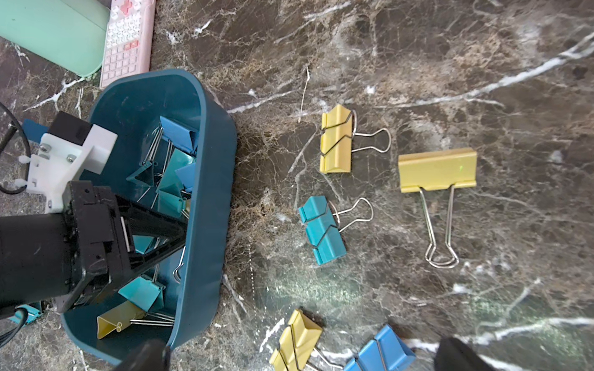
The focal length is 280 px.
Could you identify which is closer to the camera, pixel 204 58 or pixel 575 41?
pixel 575 41

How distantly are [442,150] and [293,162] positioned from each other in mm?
127

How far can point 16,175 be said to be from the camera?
48.0 centimetres

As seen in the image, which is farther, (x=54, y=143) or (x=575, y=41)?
(x=54, y=143)

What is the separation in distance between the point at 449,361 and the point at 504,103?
194 millimetres

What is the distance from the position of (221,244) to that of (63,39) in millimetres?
351

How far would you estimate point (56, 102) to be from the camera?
1.511 ft

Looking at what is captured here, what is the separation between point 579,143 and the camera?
187mm

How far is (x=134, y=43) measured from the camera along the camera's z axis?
0.373 meters

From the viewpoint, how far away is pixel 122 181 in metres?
0.327

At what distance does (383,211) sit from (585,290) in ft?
0.430

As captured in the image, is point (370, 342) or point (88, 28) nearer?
point (370, 342)

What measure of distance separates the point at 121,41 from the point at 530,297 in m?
0.507

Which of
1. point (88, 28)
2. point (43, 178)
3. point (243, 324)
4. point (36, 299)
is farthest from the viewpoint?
point (88, 28)

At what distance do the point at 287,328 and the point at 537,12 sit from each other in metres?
0.299

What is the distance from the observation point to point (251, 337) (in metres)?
0.259

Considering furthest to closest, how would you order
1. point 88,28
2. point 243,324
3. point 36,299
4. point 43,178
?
point 88,28 → point 243,324 → point 43,178 → point 36,299

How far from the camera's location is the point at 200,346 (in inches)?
11.02

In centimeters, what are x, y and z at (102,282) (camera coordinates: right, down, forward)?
(-13.3, 6.2, 19.0)

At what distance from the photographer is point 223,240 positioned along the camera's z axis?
10.74 inches

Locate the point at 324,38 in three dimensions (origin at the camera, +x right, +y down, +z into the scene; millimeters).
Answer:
(27, -132, 278)

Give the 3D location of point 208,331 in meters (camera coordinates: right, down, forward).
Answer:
(-0.090, 0.138, 0.279)

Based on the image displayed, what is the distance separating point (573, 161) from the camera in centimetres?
18.7
